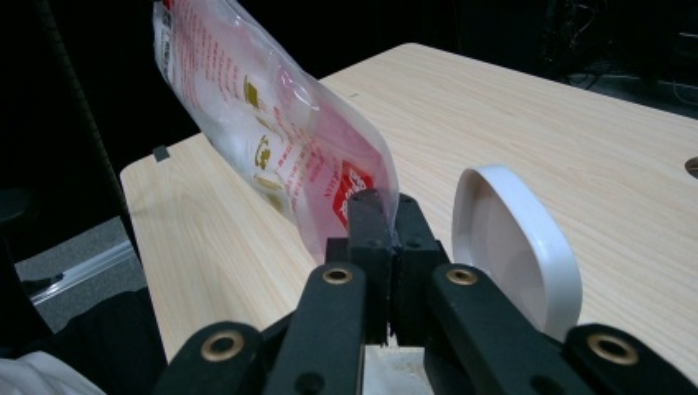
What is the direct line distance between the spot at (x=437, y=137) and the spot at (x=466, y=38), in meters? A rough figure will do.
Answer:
About 1.26 meters
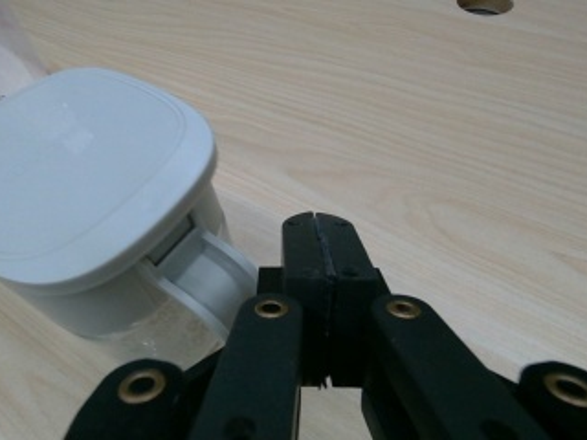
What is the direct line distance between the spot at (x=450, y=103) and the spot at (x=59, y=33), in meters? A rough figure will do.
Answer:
About 0.38 meters
